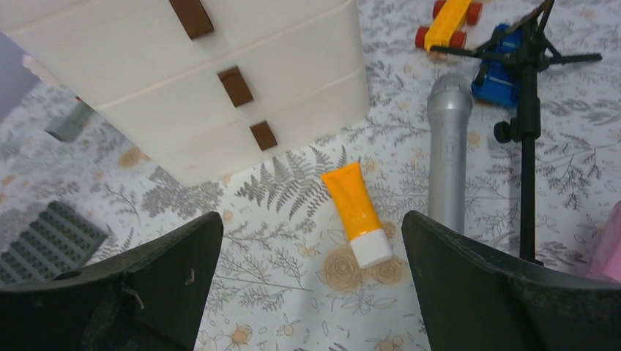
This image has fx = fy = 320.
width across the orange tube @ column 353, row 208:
35 mm
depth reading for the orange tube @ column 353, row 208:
321 mm
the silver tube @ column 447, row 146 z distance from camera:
312 mm
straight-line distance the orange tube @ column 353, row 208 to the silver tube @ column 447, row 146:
112 mm
